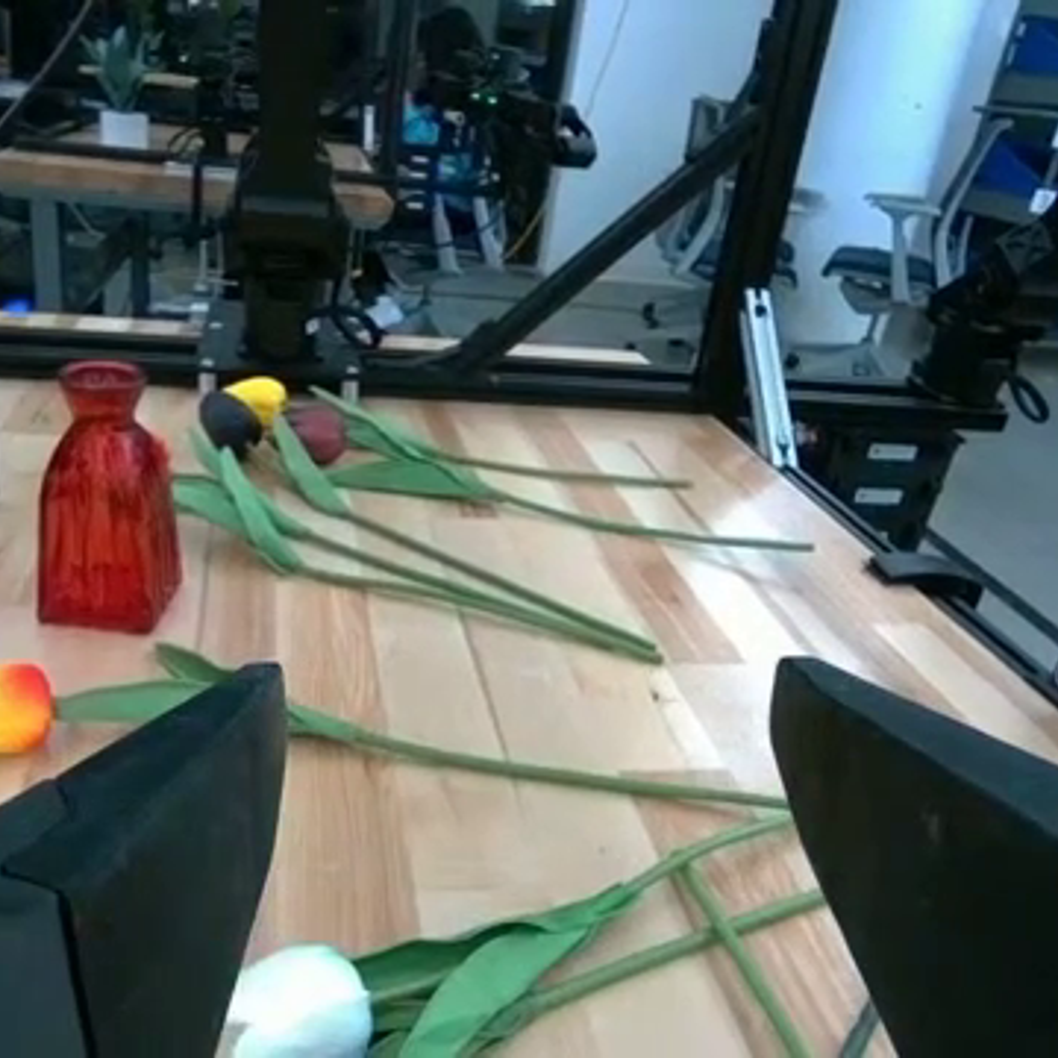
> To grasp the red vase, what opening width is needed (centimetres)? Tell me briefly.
Approximately 5.4 centimeters.
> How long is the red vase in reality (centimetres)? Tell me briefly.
I'd say 11.6 centimeters.
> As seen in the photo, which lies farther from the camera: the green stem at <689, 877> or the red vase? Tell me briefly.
That would be the red vase.
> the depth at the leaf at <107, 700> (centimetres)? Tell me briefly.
The camera is 37.3 centimeters from the leaf at <107, 700>.
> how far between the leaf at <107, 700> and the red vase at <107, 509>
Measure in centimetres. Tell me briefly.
Best guess: 8.5 centimeters.
